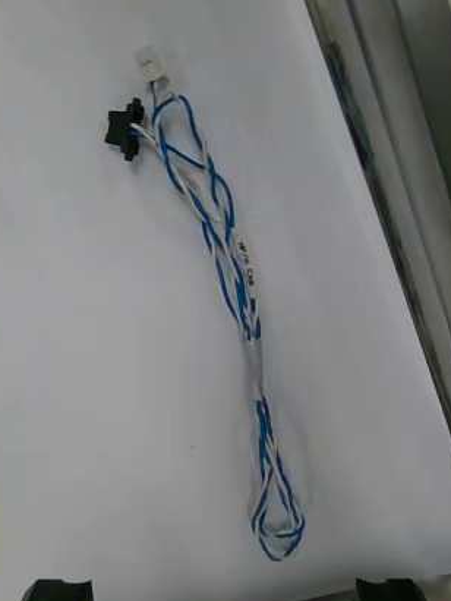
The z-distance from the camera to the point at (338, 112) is 150 millimetres.
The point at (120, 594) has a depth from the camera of 201 millimetres.
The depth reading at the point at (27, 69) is 156 millimetres.
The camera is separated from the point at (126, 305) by 171 millimetres.
